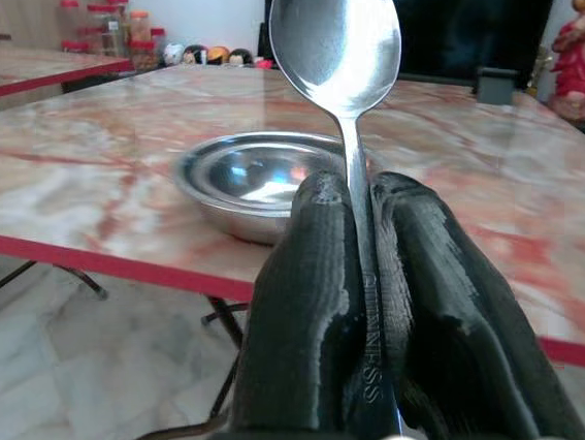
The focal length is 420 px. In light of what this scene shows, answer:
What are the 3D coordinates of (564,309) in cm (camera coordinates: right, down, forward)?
(15.5, 5.1, 23.2)

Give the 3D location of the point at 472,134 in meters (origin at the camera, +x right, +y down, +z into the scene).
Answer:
(0.242, -0.115, 0.552)

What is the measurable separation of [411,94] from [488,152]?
31.7 centimetres

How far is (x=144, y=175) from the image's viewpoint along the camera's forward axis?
14.60 inches

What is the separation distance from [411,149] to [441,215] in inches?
16.93

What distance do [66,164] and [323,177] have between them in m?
0.380

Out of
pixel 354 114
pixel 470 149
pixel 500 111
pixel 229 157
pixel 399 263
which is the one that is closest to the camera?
pixel 399 263

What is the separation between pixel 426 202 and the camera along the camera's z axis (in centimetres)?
7.4

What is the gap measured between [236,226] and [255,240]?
15 millimetres

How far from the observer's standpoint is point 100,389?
3.597 feet

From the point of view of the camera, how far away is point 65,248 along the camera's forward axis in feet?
0.883

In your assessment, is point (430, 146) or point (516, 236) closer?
point (516, 236)

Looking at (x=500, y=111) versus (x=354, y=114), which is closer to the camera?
(x=354, y=114)

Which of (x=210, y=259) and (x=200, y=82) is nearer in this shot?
(x=210, y=259)

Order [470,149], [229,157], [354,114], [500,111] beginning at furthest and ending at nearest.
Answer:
[500,111] → [470,149] → [229,157] → [354,114]

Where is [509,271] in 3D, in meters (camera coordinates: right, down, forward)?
(0.141, 0.033, 0.267)

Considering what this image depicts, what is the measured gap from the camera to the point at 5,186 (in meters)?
0.345

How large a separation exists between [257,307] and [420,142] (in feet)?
1.576

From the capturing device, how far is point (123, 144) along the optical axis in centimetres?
45.1

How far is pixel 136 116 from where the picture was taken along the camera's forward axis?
1.818 ft

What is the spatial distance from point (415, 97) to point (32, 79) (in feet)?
2.481

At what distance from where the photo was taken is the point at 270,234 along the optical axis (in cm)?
25.8

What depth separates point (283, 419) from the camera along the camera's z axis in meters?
0.063
